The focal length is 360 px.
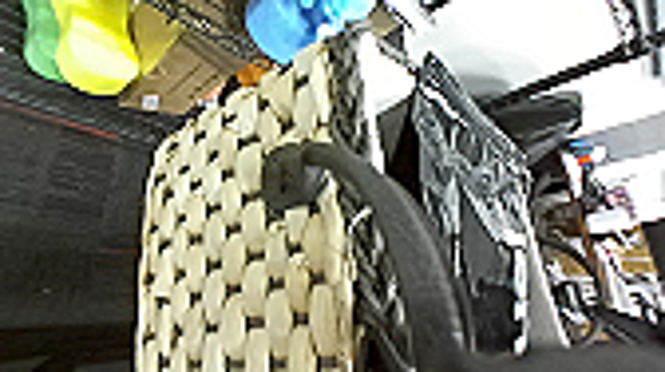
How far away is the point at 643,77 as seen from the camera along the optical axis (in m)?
1.23

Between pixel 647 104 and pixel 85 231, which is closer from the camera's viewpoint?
pixel 85 231

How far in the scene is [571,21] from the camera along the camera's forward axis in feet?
3.28

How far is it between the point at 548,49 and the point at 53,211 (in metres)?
1.41

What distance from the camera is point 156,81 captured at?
2.173ft

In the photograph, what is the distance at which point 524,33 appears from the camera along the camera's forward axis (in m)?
1.04

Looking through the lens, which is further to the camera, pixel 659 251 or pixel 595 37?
pixel 659 251

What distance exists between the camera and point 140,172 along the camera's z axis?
94.6 cm

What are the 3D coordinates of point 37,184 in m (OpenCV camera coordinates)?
(-0.636, -0.026, 0.772)

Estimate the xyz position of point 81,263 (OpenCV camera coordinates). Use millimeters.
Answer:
(-560, 153, 800)

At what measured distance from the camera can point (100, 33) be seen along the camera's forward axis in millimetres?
603

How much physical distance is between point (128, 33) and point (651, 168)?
253.6 centimetres

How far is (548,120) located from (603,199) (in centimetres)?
104.2

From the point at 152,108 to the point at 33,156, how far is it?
289 mm

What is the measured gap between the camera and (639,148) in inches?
69.56

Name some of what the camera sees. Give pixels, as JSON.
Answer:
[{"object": "woven beige basket", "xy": [227, 259]}]

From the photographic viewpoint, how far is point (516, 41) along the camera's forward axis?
1.06 metres

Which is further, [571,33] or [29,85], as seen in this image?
[571,33]
